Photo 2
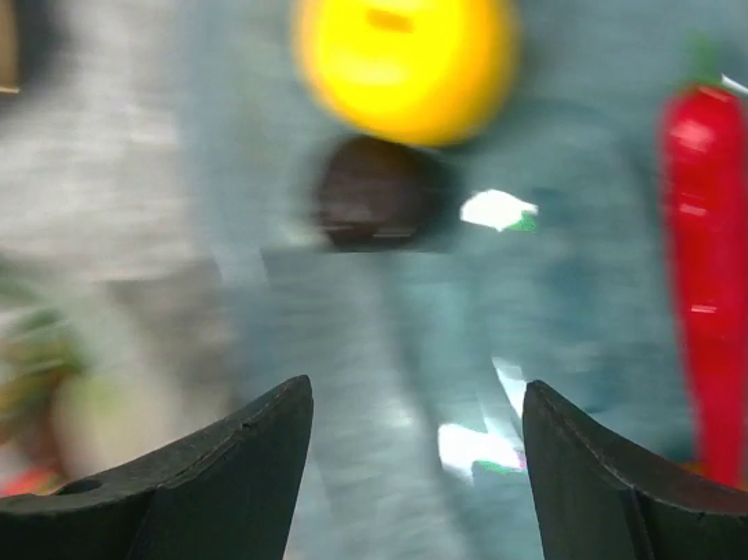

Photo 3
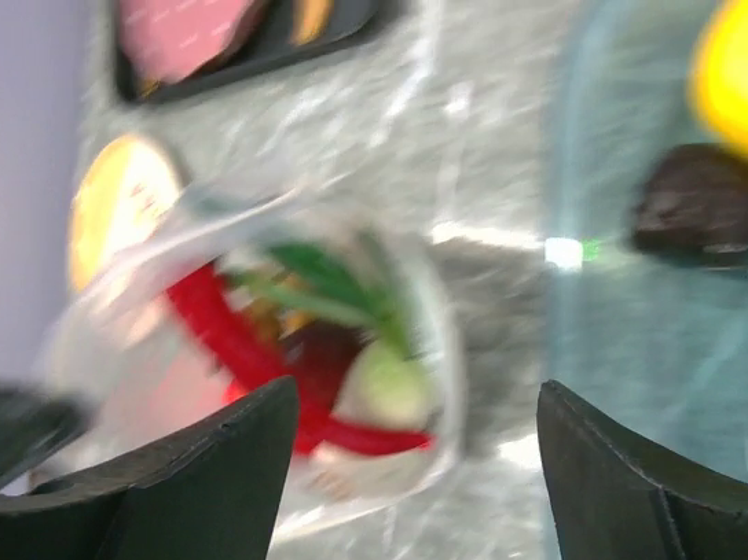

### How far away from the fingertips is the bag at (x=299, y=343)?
Approximately 0.130 m.

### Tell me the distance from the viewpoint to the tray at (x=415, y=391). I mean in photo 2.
Estimated at 0.289 m.

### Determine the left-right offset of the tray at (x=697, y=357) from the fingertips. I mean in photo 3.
0.140 m right to line up with the tray at (x=697, y=357).

